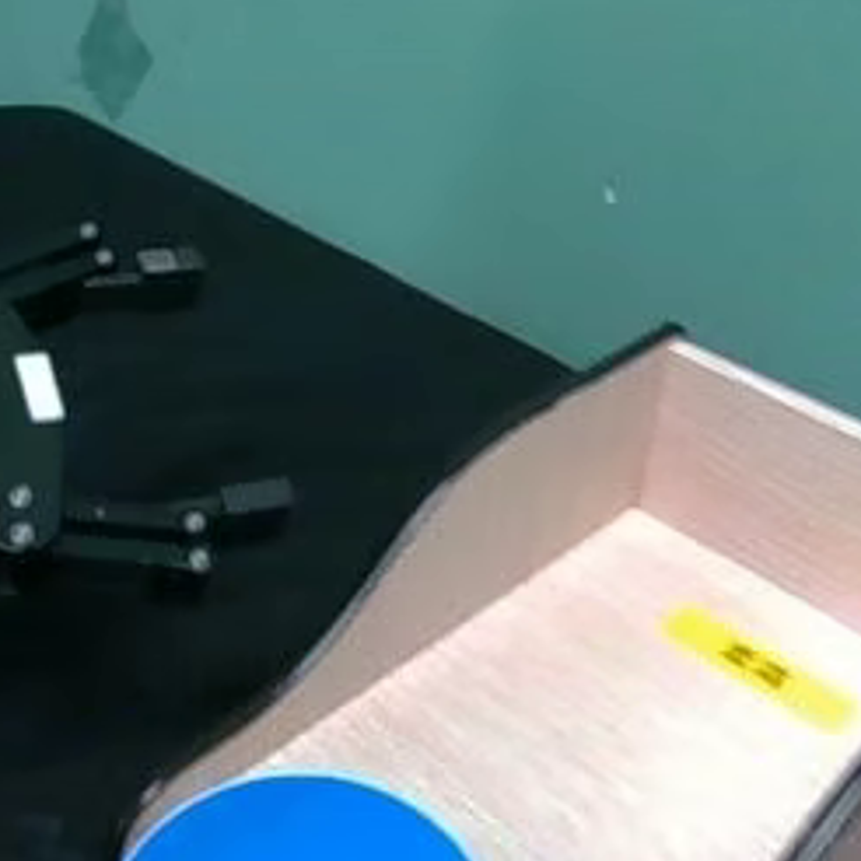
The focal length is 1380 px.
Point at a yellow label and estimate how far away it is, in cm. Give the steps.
Location: (694, 628)
Opposite edges: (672, 613), (846, 719)
Size in pixels = sqrt((846 - 672)^2 + (719 - 613)^2) = 204 px
Physical size: about 4.8 cm
Depth = focal length * physical size / size in pixels = 1380 * 4.8 / 204 = 32.5 cm
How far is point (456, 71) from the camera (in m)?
0.590
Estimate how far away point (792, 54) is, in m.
0.470
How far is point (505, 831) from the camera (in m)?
0.301
